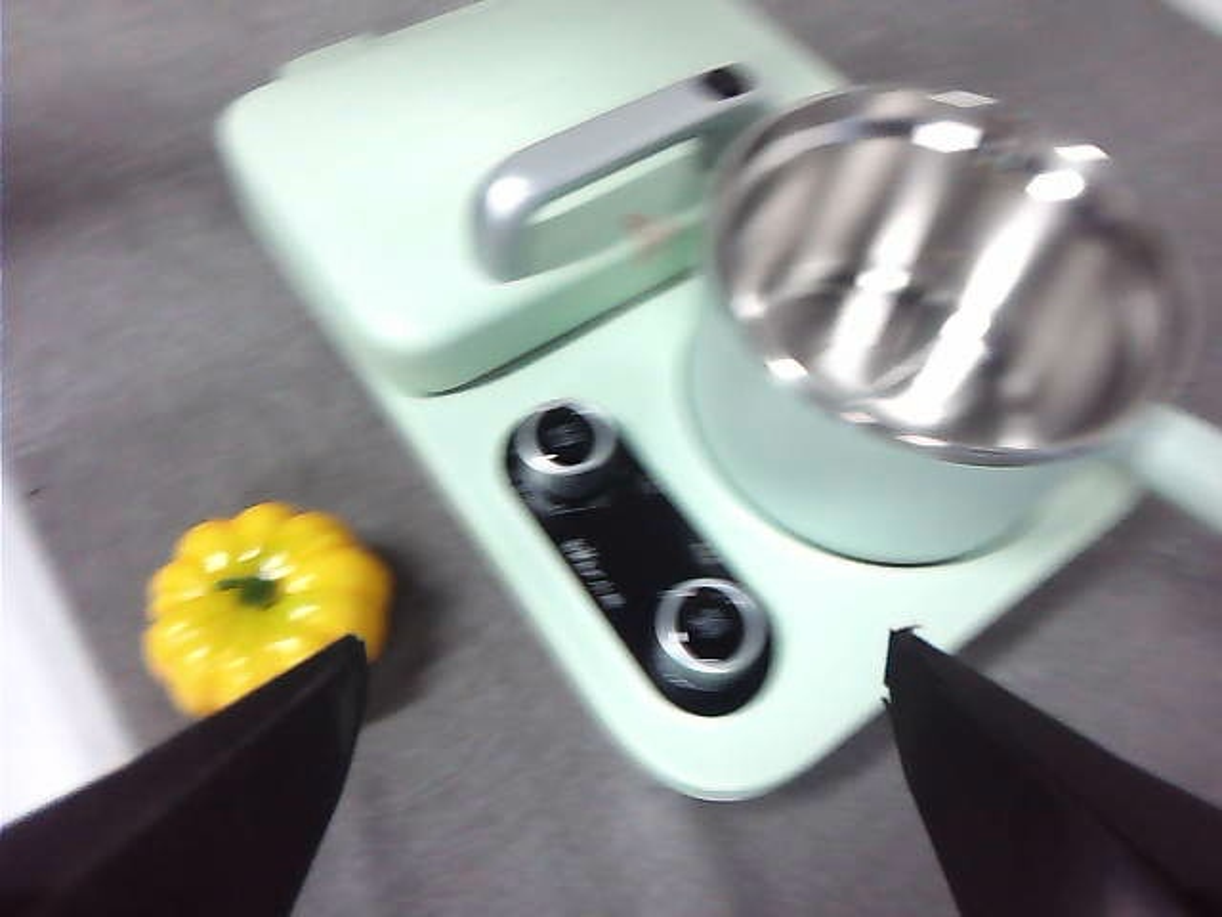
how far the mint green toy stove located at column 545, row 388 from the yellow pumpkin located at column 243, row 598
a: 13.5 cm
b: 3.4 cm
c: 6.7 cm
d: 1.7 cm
a
